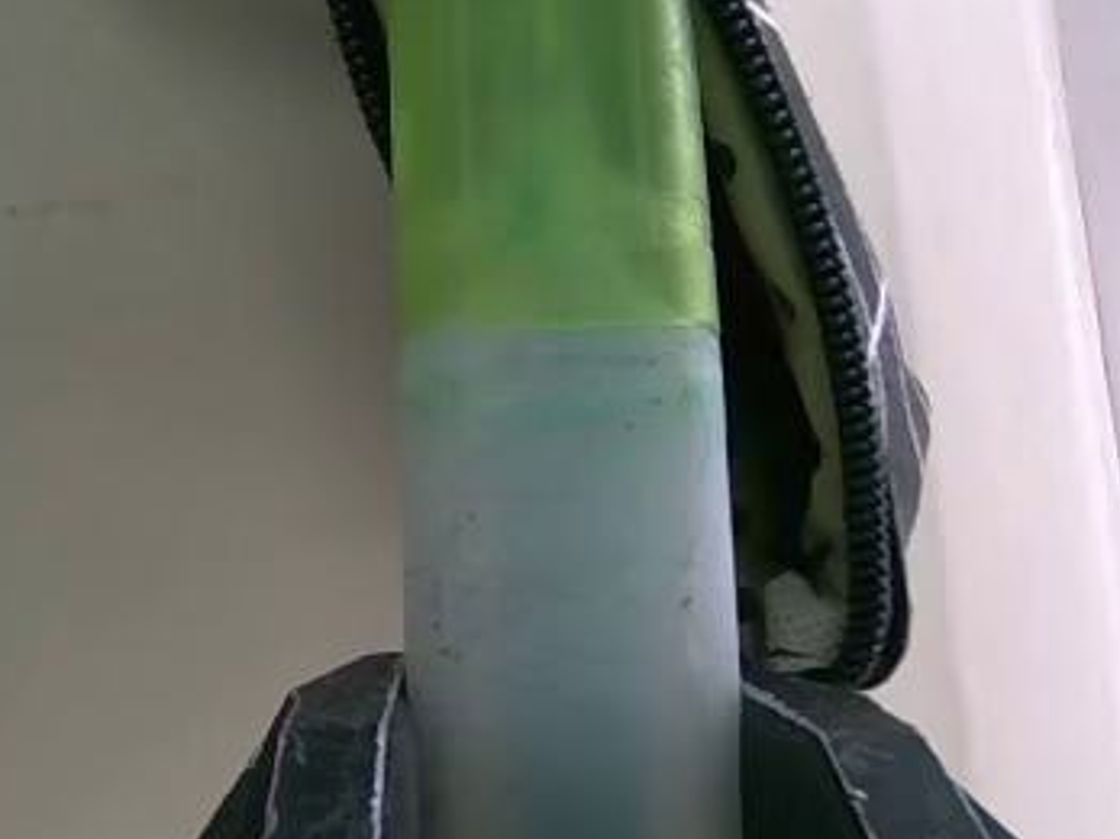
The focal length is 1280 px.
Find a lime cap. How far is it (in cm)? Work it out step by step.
Pixel: (540, 62)
Endpoints: (394, 140), (701, 133)
Apparent size = √((701 - 394)² + (140 - 133)²) = 307 px
True size ≈ 2.3 cm
Distance from the camera = focal length × true size / apparent size = 1280 × 2.3 / 307 = 9.6 cm
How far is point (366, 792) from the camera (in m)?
0.075
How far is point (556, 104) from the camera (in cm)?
9.2
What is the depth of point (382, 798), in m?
0.075
